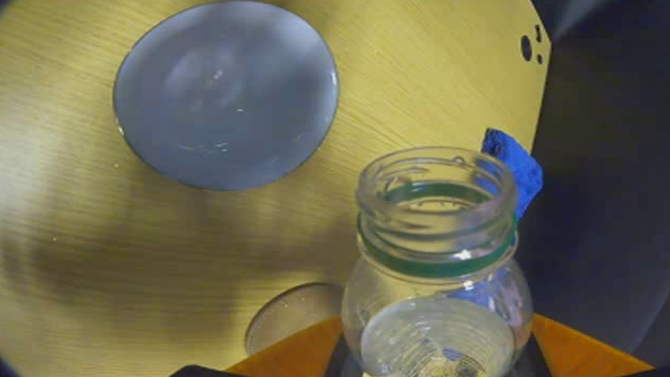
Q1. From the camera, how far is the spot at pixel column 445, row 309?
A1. around 8.7 centimeters

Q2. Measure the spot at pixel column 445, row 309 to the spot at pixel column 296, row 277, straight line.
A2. around 13.1 centimeters

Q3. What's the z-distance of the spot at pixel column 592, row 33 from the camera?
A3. around 35.6 centimeters

